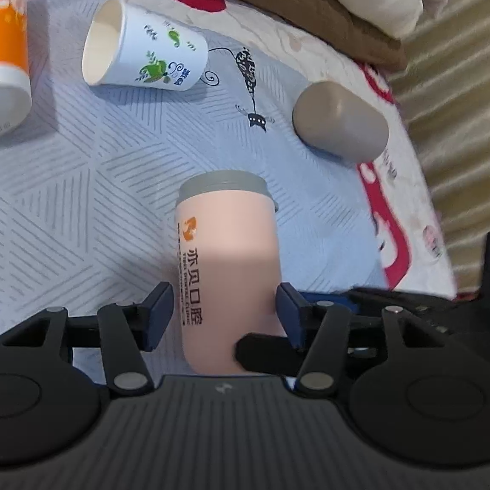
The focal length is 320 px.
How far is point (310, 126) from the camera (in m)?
0.317
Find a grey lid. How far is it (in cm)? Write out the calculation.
Location: (225, 181)
Edges: (181, 186), (268, 191)
Size in the image = sqrt((268 - 181)^2 + (191 - 186)^2) = 87 px
Real size: about 5.1 cm
Distance = focal length * real size / size in the image = 320 * 5.1 / 87 = 18.8 cm
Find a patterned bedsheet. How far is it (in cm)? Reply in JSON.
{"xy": [48, 208], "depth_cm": 16.8}
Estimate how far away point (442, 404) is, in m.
0.044
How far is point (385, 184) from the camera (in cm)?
51.2
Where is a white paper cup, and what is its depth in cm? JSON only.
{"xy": [143, 48], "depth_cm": 18.3}
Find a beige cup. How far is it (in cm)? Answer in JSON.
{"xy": [341, 123], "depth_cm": 30.1}
